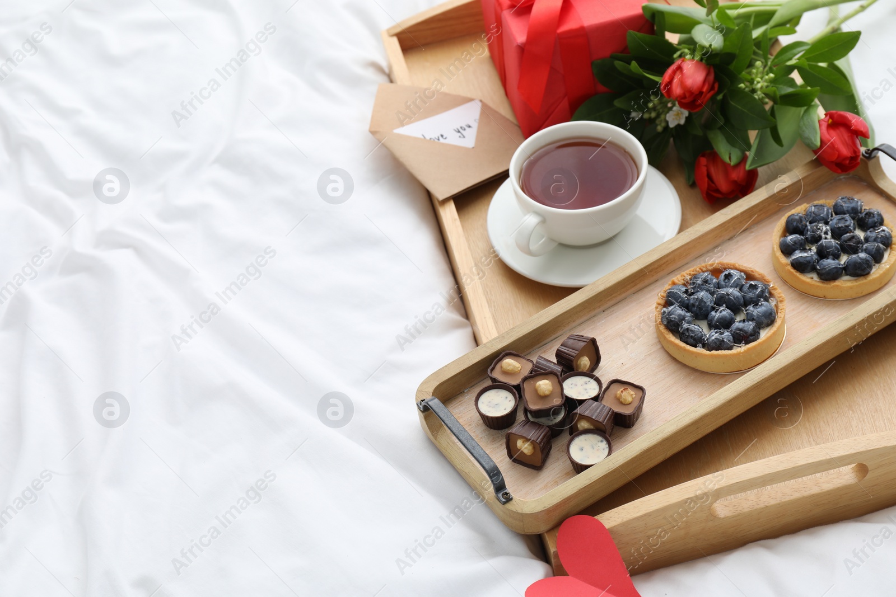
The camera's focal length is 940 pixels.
> Which object has the greater depth, the white ceramic cup at (x=574, y=220) or the white note card at (x=448, y=125)?
white note card
> Please tell me whether the point at (x=354, y=226) or the tart crust at (x=724, y=355) is farther from the camera.
point at (x=354, y=226)
> Tell me how far into the scene the white saucer at (x=594, y=255) sits, measured from the camera. Use m.
0.745
> When you look at this photo, can you tell me which of the two, the kraft paper envelope at (x=443, y=137) or the point at (x=867, y=471), is positioned farther away from the camera that took it?
kraft paper envelope at (x=443, y=137)
> Where along the depth axis is the point at (x=869, y=287), counting from the camera? Use m.
0.673
> What distance is the point at (x=561, y=73) from the camera at? Use m.
0.780
